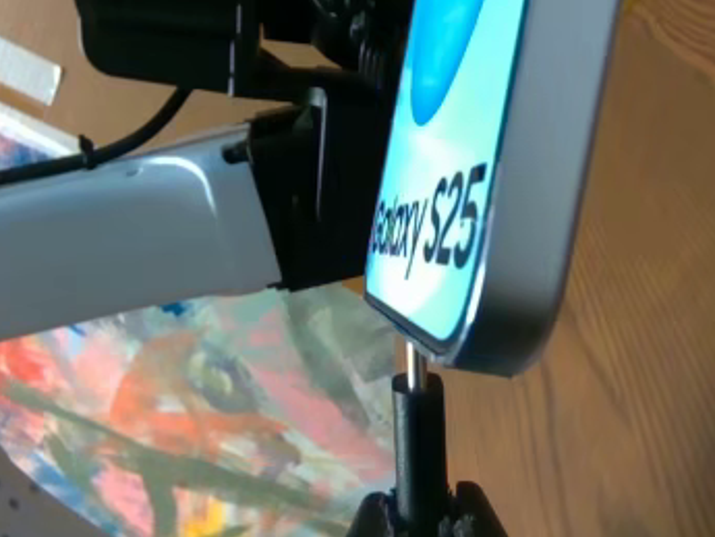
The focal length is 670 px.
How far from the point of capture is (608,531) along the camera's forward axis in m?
0.385

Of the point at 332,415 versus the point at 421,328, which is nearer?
the point at 421,328

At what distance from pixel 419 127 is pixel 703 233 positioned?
0.411m

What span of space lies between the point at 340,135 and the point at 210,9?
0.188 ft

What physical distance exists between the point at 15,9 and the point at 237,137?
0.624 m

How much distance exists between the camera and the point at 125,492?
1167mm

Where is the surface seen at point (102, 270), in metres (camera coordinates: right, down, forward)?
(-0.091, 0.001, 0.248)

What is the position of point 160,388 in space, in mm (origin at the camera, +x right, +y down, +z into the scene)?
(-296, 182, 1032)

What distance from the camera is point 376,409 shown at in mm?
1037

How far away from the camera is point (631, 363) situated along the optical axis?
436 millimetres

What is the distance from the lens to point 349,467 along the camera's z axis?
110.7 centimetres

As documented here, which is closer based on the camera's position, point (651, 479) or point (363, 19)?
point (363, 19)

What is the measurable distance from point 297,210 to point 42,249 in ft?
0.297

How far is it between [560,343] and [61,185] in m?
0.396

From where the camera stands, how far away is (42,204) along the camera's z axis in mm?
239

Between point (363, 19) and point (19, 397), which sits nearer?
point (363, 19)

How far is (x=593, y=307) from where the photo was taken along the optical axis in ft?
1.654

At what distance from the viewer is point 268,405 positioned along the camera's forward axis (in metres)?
1.038

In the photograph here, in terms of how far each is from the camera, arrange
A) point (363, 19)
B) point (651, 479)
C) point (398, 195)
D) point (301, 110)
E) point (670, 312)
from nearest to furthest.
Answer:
1. point (398, 195)
2. point (363, 19)
3. point (301, 110)
4. point (651, 479)
5. point (670, 312)

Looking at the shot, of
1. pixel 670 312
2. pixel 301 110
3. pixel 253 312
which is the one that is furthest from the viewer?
pixel 253 312

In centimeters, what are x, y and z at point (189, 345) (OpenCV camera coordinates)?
(-24.0, 11.1, 98.3)

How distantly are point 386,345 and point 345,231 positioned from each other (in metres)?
0.742

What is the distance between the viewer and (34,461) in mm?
1133
